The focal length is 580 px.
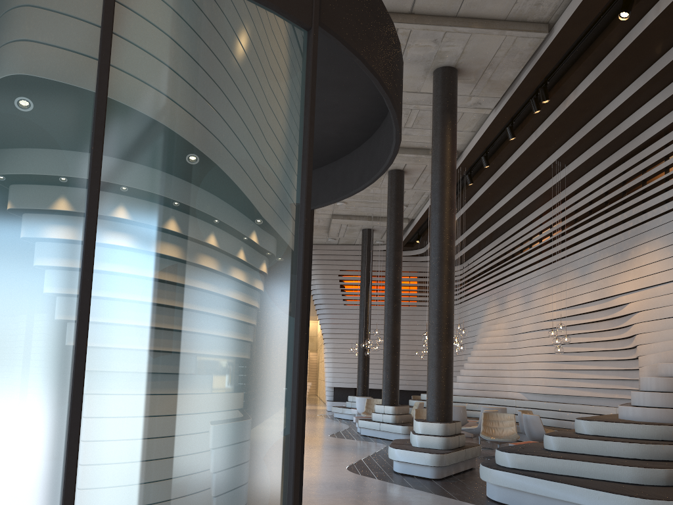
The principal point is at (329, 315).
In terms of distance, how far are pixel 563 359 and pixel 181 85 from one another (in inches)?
479

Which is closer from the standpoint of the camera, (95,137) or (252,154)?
(95,137)

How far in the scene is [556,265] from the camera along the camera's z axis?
40.7 ft

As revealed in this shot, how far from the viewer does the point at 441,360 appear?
828 cm

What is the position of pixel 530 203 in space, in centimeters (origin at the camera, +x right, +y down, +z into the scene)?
(461, -256, 1330)

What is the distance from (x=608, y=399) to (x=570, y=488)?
268 inches

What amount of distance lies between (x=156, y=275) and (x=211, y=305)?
0.17m

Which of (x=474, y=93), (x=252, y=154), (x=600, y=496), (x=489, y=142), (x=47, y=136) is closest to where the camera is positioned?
(x=47, y=136)

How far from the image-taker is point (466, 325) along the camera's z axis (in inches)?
744

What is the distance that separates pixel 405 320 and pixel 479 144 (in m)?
10.2

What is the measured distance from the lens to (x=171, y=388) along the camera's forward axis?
148 centimetres

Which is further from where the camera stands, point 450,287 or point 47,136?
point 450,287

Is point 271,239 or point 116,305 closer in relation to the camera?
point 116,305

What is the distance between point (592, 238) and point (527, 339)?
362cm

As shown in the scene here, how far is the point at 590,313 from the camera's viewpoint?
1116cm

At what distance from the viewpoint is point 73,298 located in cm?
139

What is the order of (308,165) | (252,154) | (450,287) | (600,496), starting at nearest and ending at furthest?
(252,154) → (308,165) → (600,496) → (450,287)

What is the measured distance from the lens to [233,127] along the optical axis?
163 centimetres

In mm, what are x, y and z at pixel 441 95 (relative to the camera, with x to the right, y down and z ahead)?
(1676, -3298, 8708)

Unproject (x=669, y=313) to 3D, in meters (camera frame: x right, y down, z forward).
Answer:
(5.00, -0.03, 8.53)

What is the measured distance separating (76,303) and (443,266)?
742cm

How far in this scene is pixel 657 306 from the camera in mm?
8860

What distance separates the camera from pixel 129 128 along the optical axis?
1.47 metres
